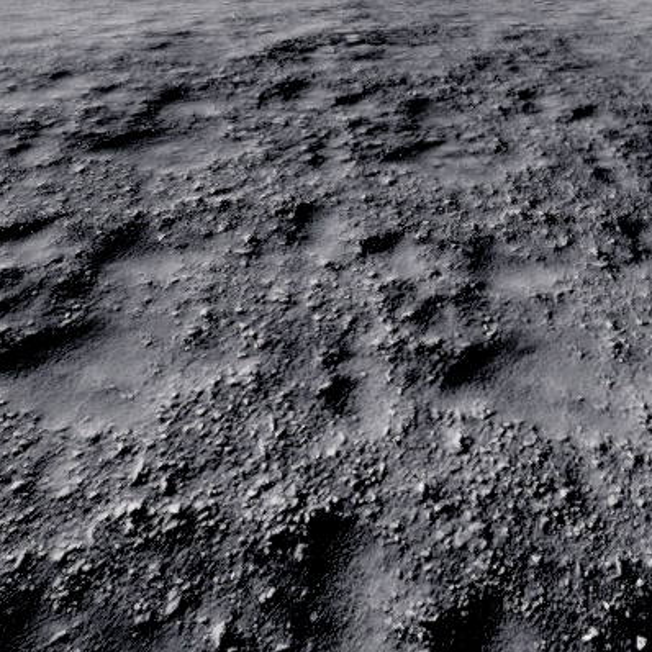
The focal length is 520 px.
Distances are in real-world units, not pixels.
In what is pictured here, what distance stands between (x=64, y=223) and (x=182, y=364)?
268cm

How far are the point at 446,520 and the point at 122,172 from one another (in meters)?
5.80

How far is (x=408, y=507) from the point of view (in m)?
3.88

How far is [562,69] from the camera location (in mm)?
11192

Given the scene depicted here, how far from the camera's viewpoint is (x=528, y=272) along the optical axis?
20.1 ft

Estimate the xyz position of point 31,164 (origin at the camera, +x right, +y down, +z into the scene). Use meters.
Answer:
(-3.93, -2.13, 6.79)

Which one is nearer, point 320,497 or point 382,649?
point 382,649

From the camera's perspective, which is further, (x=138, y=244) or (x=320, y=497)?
(x=138, y=244)

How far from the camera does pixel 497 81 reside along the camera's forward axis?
1043 cm

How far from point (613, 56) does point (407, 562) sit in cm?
1260

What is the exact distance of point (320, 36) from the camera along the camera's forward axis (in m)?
11.7

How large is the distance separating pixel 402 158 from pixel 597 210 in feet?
8.78

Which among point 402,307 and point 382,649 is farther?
point 402,307

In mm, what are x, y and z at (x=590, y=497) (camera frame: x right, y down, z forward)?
(2004, 1323, 4124)

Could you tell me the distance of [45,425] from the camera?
4.02 meters

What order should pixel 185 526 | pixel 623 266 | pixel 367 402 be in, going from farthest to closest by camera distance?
pixel 623 266
pixel 367 402
pixel 185 526

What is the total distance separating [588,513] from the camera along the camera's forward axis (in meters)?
4.02

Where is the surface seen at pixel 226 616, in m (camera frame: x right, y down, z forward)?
(-0.64, 1.87, 3.23)

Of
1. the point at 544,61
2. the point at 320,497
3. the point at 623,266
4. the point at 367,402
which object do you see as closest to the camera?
the point at 320,497

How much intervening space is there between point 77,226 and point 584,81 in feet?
32.4

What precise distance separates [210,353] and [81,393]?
1.16 meters

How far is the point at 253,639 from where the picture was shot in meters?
3.17

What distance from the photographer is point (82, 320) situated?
4.88m
